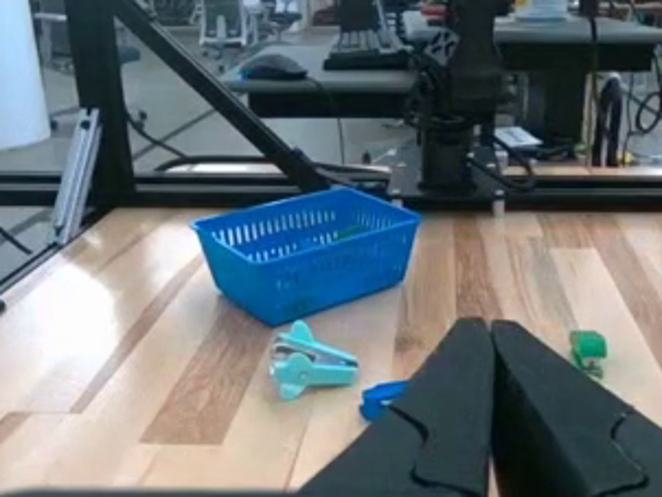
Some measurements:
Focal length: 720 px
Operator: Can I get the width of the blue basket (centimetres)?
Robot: 15.7 cm
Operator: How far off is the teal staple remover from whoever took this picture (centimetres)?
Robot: 43.3 cm
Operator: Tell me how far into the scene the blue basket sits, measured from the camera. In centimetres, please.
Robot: 49.9 cm
